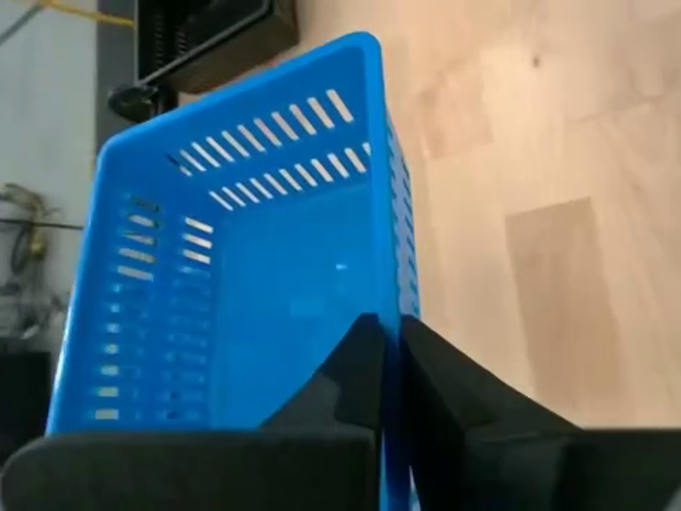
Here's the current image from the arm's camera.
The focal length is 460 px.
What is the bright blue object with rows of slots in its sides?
A plastic basket.
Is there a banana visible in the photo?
No, there is not.
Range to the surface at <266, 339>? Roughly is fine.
It's about 0.18 m away.
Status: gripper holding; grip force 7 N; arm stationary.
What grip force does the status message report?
7 N.
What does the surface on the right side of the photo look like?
It is a light wood-patterned surface with a few darker patches.
